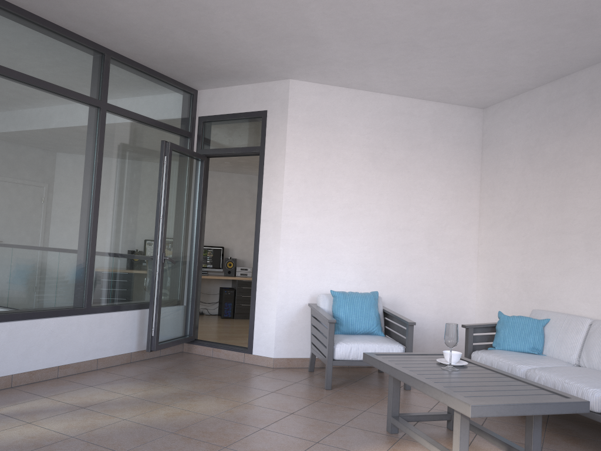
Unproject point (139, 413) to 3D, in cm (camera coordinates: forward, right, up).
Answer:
(354, -110, -128)

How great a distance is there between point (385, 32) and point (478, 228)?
8.94ft

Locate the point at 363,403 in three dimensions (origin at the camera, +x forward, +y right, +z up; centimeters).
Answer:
(409, 49, -139)

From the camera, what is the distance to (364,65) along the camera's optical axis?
15.7 feet

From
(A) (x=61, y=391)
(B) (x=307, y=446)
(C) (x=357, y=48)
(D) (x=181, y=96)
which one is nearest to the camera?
(B) (x=307, y=446)

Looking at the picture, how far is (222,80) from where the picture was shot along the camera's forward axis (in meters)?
5.43

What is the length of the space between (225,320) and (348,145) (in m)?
4.79

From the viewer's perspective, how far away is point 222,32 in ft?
13.9

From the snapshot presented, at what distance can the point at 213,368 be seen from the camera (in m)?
4.98

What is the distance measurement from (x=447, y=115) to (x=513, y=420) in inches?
130

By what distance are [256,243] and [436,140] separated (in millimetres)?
2288

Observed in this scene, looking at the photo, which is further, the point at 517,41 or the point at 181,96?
the point at 181,96

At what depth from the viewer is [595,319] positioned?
4281mm

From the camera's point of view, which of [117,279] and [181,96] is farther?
[181,96]

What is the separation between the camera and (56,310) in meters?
4.33

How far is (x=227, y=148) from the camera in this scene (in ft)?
18.3

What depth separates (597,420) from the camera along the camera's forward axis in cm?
325

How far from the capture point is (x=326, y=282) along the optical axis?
5.32 m

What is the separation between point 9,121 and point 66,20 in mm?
940

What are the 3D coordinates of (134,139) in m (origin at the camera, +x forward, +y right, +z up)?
(5.07, -1.62, 0.84)

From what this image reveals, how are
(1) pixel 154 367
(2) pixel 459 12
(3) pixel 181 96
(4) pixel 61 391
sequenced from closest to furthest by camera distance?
(2) pixel 459 12, (4) pixel 61 391, (1) pixel 154 367, (3) pixel 181 96

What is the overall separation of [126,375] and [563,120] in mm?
4536

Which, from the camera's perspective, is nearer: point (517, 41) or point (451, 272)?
point (517, 41)
